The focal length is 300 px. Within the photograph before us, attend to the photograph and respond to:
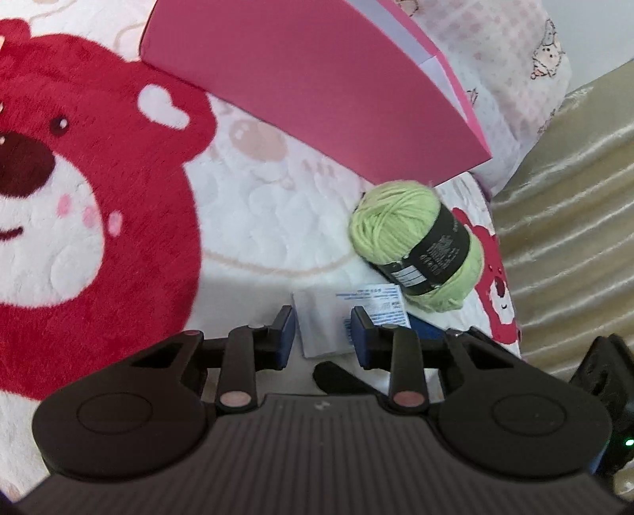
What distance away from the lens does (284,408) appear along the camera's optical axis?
6.0 cm

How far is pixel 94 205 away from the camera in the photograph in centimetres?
11.0

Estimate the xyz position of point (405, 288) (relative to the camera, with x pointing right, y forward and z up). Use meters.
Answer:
(0.068, 0.226, -0.035)

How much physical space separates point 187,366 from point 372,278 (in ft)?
0.559

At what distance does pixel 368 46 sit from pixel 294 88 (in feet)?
0.192

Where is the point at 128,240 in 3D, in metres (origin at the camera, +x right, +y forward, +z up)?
(-0.090, 0.119, 0.002)

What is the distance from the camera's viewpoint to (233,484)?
38 mm

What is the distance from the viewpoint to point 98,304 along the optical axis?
0.100 m

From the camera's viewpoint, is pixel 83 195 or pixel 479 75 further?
pixel 479 75

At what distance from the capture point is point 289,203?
198mm

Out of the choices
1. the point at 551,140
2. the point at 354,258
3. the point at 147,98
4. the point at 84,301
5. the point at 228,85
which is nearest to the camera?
the point at 84,301

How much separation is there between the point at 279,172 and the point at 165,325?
0.128m

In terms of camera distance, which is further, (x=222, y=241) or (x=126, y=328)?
(x=222, y=241)

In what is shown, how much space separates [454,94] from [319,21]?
21.6 cm

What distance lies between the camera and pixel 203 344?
0.090 m

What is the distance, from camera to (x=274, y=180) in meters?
0.197

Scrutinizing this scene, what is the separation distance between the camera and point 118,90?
0.130m

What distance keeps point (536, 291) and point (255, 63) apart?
0.805 metres

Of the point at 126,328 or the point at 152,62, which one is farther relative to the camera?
the point at 152,62

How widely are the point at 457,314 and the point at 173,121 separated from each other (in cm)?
31.7

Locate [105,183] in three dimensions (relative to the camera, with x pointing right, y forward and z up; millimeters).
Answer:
(-106, 117, 31)

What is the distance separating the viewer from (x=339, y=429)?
0.053m

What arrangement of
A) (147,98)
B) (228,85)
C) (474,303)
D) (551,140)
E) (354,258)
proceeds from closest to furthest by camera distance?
(147,98), (228,85), (354,258), (474,303), (551,140)
